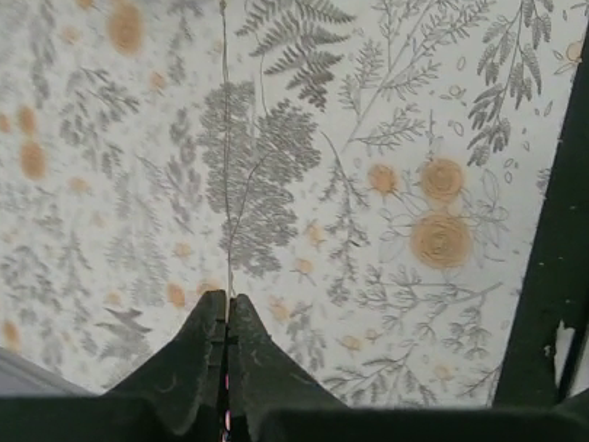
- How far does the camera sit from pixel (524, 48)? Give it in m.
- 0.34 meters
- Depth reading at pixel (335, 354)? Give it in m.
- 0.45 meters
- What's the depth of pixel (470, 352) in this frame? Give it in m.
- 0.40 meters
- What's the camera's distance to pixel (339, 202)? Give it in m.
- 0.42 meters
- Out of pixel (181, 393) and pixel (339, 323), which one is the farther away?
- pixel (339, 323)
